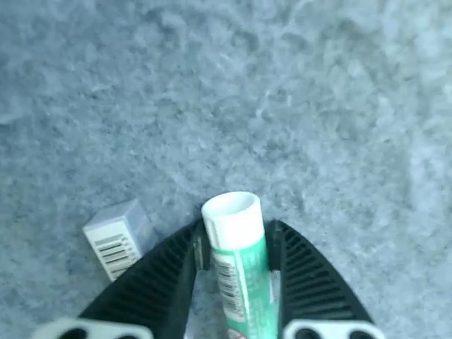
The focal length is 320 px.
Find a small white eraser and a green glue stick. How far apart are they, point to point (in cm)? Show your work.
Small white eraser: pixel (120, 233), depth ≈ 10.4 cm
Green glue stick: pixel (233, 213), depth ≈ 10.5 cm
Offset in the image plane ≈ 3.7 cm
Depth offset = 10.5 − 10.4 = 0.1 cm
Total distance = √(offset in the image plane² + depth offset²) = √(3.7² + 0.1²) = 3.7 cm
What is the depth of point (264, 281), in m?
0.110
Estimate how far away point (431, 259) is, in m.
0.126
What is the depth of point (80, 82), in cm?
10.2
